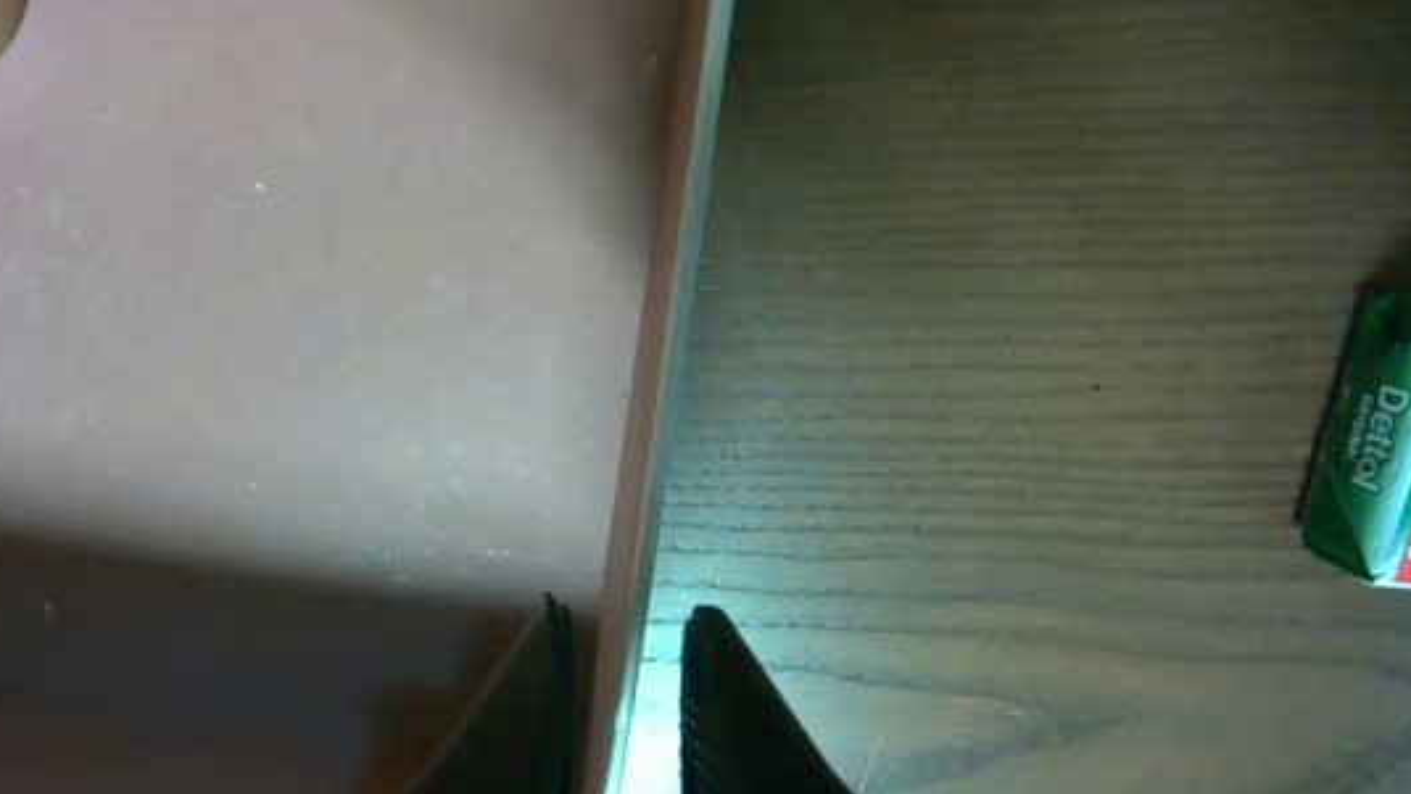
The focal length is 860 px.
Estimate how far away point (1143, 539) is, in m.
0.187
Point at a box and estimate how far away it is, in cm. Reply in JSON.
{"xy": [1393, 484], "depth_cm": 16.0}
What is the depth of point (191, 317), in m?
0.180
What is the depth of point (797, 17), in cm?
16.6
